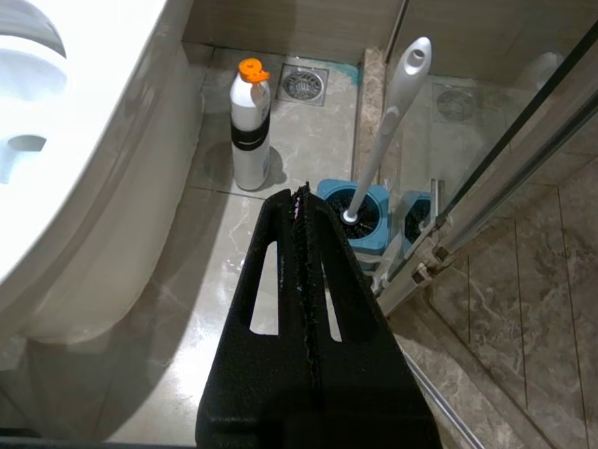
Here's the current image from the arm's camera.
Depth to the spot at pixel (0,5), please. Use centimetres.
42.9
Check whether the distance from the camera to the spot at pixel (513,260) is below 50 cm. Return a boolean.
False
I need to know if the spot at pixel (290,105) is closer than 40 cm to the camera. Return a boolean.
False
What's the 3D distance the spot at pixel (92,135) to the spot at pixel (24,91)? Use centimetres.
24.7
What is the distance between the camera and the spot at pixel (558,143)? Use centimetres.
25.4
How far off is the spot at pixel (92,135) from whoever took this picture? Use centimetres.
35.2
